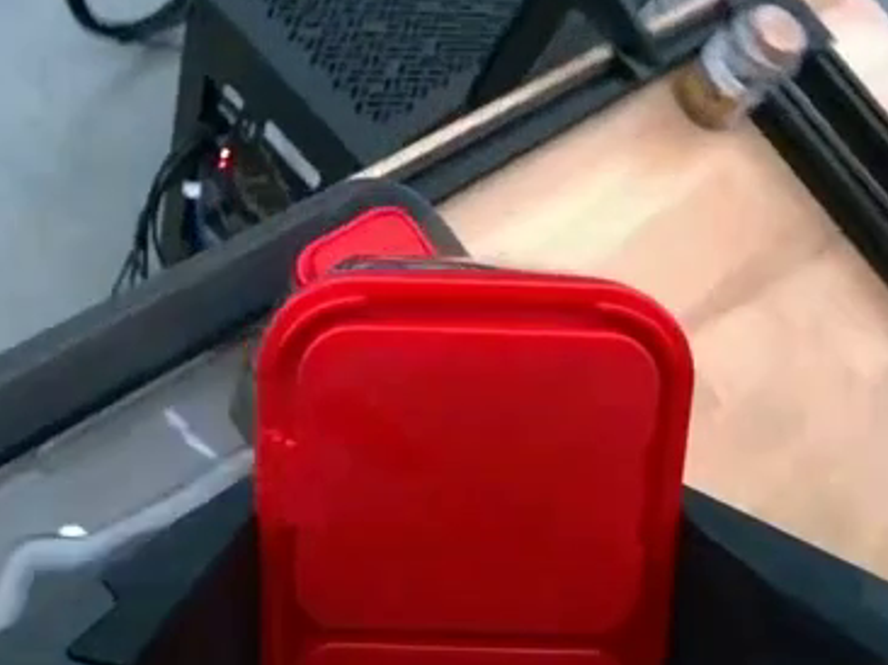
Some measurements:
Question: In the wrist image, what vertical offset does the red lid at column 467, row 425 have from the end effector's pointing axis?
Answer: Offset is 0.9 inches up.

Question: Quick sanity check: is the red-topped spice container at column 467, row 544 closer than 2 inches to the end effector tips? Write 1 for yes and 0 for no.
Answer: 1

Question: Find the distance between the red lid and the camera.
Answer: Its depth is about 3.2 inches.

